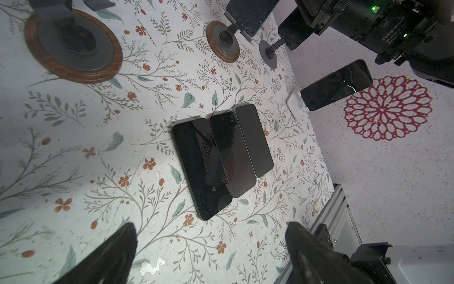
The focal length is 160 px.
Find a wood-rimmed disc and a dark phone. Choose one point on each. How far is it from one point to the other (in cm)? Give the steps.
Wood-rimmed disc: pixel (227, 52), depth: about 35.5 cm
Dark phone: pixel (352, 78), depth: about 39.2 cm
Gap in the image plane: about 31.6 cm
Depth gap = 39.2 - 35.5 = 3.7 cm
Distance = sqrt(gap in the image plane^2 + depth gap^2) = sqrt(31.6^2 + 3.7^2) = 31.8 cm
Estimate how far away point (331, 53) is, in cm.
51.4
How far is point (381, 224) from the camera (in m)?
0.518
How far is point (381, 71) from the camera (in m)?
0.442
